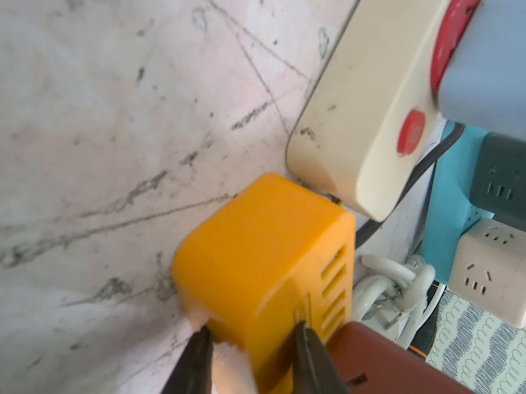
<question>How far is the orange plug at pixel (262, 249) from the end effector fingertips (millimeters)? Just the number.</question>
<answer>31</answer>
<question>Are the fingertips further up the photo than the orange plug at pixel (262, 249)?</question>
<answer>no</answer>
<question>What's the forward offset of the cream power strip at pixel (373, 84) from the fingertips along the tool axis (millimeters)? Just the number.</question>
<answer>45</answer>
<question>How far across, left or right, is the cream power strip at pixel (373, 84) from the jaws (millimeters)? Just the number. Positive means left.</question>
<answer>-40</answer>
